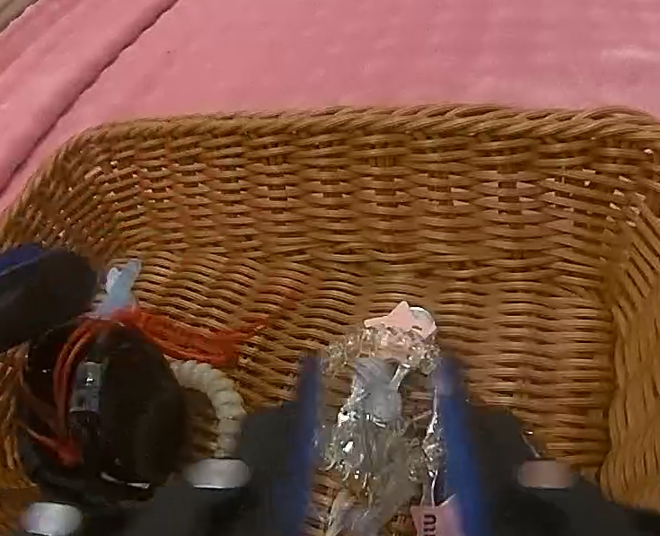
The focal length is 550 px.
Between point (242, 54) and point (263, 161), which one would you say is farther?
point (242, 54)

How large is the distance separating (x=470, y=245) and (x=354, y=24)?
0.777 feet

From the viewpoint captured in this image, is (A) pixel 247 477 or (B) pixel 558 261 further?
(B) pixel 558 261

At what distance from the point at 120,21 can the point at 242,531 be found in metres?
0.54

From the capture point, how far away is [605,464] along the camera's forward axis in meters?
0.14

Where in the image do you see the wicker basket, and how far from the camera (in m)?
[384, 175], 0.197 m

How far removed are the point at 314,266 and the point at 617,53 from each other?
211mm

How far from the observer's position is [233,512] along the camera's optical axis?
0.259 feet

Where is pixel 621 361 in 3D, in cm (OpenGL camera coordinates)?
(9.2, -3.1, -15.7)

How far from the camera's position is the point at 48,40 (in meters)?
0.52

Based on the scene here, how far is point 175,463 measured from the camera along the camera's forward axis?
16.4cm

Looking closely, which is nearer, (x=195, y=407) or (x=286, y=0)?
(x=195, y=407)

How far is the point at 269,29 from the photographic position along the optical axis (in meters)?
0.40

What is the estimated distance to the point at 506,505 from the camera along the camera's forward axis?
74 millimetres

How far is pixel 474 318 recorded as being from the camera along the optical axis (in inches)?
7.42

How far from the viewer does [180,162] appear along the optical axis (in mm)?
237

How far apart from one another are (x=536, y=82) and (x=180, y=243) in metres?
0.20

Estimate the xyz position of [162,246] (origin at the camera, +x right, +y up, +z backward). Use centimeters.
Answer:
(-8.1, 1.0, -26.1)
